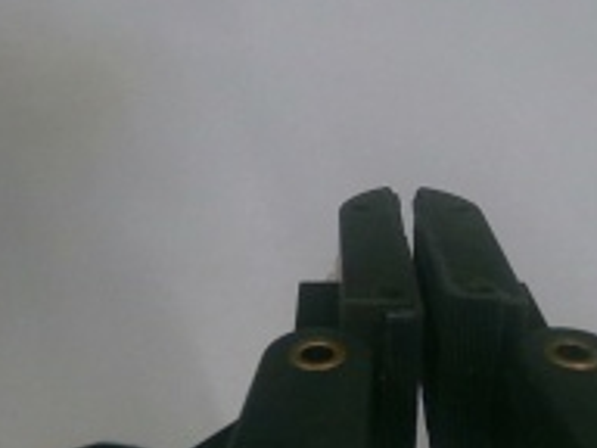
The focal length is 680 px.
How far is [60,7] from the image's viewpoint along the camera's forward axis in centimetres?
27.9

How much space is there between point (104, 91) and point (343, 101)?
0.290ft

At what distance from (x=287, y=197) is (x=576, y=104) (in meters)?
0.115

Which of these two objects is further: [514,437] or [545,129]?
[545,129]

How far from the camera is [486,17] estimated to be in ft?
0.897

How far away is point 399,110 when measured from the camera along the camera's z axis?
244 mm

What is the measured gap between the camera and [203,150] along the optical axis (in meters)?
0.235

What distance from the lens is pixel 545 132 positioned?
0.237 metres

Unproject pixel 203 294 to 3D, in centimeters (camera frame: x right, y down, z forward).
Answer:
(-2.8, 2.1, 20.3)

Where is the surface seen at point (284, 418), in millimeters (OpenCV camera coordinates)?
(-1, 18, 63)

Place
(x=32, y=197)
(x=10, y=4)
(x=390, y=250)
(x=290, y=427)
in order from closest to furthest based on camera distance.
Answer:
(x=290, y=427), (x=390, y=250), (x=32, y=197), (x=10, y=4)

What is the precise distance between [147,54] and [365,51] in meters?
0.085

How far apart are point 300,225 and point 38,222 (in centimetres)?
8.3

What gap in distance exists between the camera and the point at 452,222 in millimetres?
93

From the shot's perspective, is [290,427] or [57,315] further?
[57,315]

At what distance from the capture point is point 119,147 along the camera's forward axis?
23.6 centimetres

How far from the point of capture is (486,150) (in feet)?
0.762

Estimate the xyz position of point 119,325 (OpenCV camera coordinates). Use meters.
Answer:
(-0.051, 0.029, 0.198)

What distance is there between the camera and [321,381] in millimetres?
68

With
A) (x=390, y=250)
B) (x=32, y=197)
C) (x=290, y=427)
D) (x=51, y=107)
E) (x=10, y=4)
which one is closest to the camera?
(x=290, y=427)

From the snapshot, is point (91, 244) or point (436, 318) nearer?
point (436, 318)

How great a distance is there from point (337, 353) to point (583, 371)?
2.5cm
